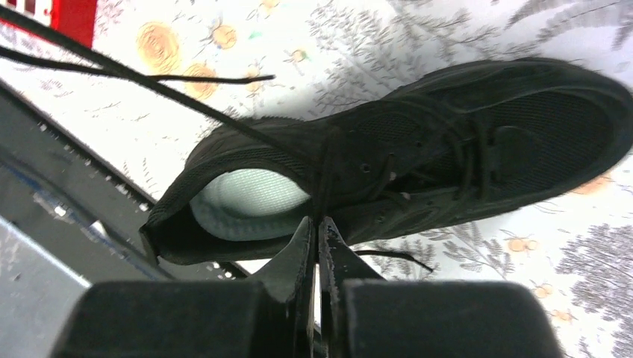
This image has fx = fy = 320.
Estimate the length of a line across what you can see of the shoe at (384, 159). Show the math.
True size ≈ 7.7 cm
Endpoints: (372, 101), (402, 235)
Size in pixels = √((402 - 372)² + (235 - 101)²) = 137 px
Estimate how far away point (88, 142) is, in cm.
28.7
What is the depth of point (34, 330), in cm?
36.8
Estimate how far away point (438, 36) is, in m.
0.22
